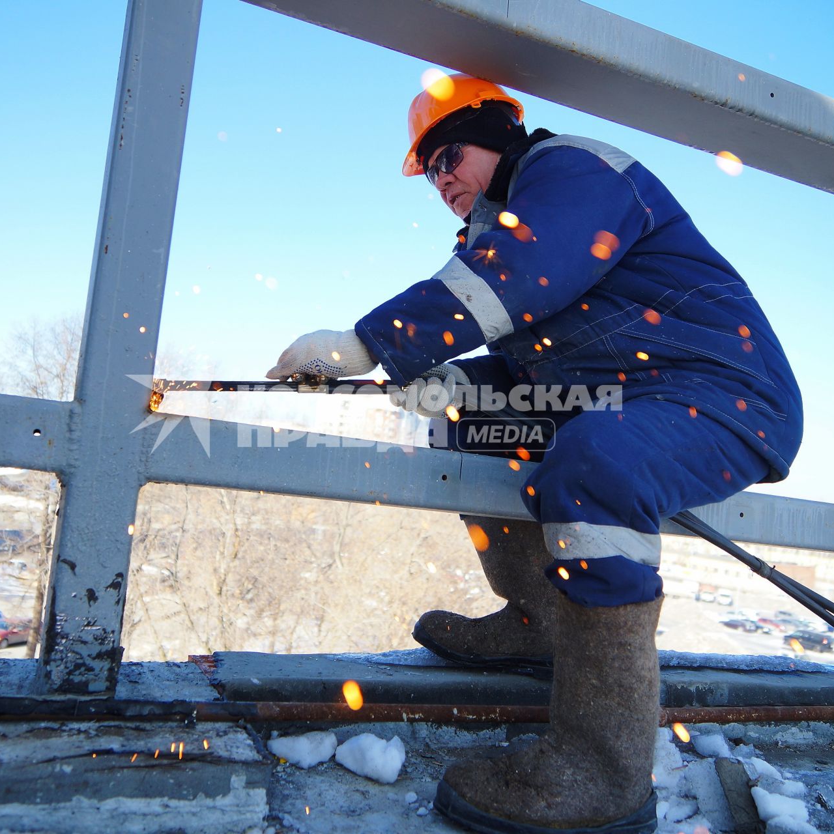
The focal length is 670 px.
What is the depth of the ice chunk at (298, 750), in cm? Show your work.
Opposite edges: (269, 751), (337, 740)
Real size ≈ 11.3 cm
Size in pixels = √((337 − 269)² + (751 − 740)²) = 69 px
Distance from the camera = focal length × real size ÷ size in pixels = 670 × 11.3 ÷ 69 = 109.7 cm
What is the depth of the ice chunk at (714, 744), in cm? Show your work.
Opposite edges: (693, 745), (728, 745)
Real size ≈ 7.0 cm
Size in pixels = 728 − 693 = 35 px
Distance from the camera = focal length × real size ÷ size in pixels = 670 × 7.0 ÷ 35 = 134.0 cm
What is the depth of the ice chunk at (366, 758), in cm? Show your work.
Opposite edges: (335, 757), (405, 757)
Real size ≈ 11.6 cm
Size in pixels = 405 − 335 = 70 px
Distance from the camera = focal length × real size ÷ size in pixels = 670 × 11.6 ÷ 70 = 111.0 cm
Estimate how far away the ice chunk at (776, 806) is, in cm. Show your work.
Opposite edges: (755, 803), (805, 804)
Real size ≈ 8.2 cm
Size in pixels = √((805 − 755)² + (804 − 803)²) = 50 px
Distance from the camera = focal length × real size ÷ size in pixels = 670 × 8.2 ÷ 50 = 109.9 cm
